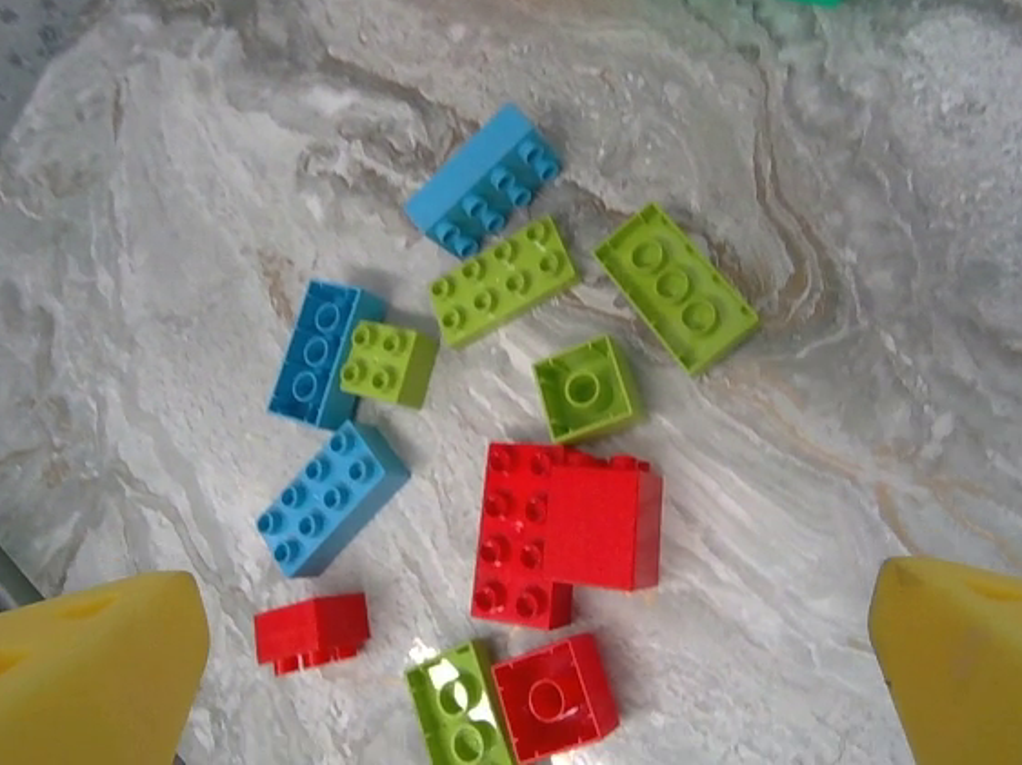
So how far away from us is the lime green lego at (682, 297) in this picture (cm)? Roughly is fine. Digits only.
26
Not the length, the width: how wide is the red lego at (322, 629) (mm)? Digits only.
24
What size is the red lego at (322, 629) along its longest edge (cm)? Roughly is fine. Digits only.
4
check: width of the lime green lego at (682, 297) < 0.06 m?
yes
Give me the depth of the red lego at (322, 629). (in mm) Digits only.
269
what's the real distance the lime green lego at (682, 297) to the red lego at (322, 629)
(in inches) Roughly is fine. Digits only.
7
